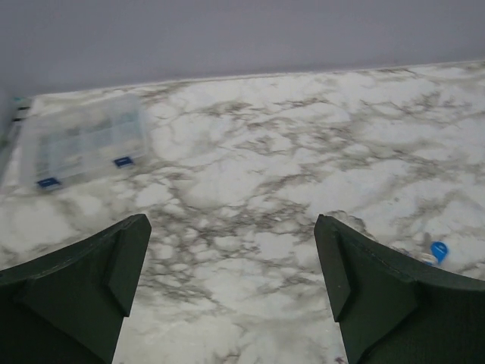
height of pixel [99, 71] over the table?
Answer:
31 mm
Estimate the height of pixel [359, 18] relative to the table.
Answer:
101 mm
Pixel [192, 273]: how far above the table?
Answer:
0 mm
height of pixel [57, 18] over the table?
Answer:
141 mm
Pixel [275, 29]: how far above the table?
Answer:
90 mm
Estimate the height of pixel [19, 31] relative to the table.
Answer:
124 mm
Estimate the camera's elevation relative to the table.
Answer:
419 mm
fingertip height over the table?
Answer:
280 mm
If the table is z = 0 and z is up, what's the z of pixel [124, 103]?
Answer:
38 mm
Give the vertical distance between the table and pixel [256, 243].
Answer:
0 mm
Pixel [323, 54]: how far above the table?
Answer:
31 mm
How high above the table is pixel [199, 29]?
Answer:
101 mm
